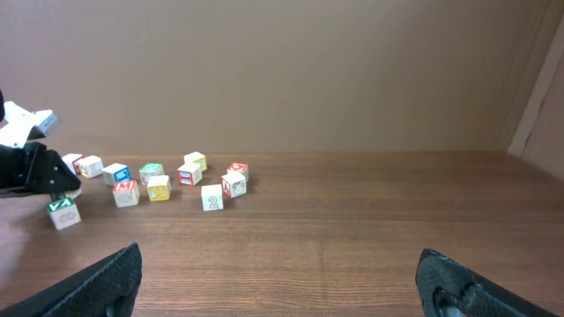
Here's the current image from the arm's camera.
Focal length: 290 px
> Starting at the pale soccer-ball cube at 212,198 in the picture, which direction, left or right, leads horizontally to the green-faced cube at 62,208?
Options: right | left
left
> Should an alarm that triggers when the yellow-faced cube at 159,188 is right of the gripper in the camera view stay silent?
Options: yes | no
yes
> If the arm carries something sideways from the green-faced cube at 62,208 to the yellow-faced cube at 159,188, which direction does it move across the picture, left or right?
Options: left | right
right
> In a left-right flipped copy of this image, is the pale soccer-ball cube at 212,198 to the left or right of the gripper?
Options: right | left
right
